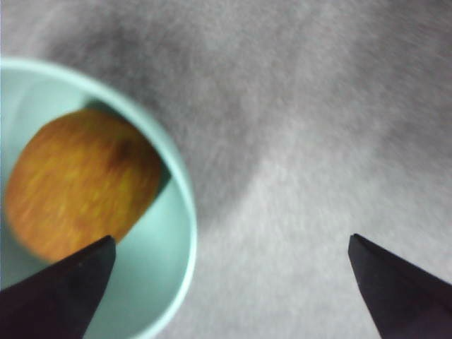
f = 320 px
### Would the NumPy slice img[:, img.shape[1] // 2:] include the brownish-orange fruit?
no

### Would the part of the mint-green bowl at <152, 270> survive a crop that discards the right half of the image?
yes

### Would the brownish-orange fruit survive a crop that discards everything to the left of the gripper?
no

